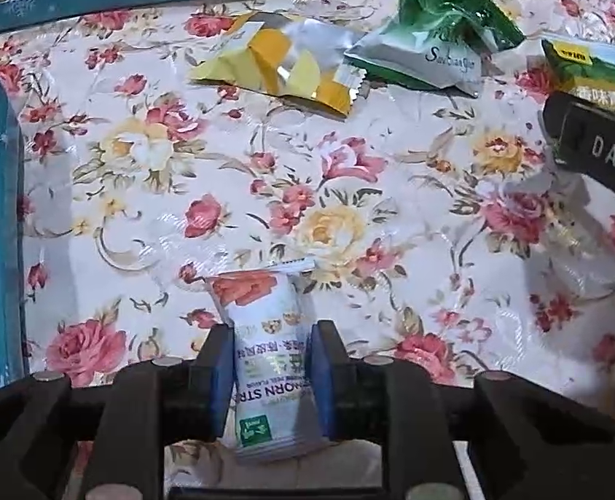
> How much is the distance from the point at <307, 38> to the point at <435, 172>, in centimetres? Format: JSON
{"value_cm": 8.1}
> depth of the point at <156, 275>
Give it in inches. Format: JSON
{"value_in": 7.2}
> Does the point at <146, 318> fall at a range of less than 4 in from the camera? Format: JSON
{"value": false}
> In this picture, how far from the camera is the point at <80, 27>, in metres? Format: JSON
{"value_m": 0.244}
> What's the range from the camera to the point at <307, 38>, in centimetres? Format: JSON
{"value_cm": 22.4}
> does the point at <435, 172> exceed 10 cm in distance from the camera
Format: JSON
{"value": true}
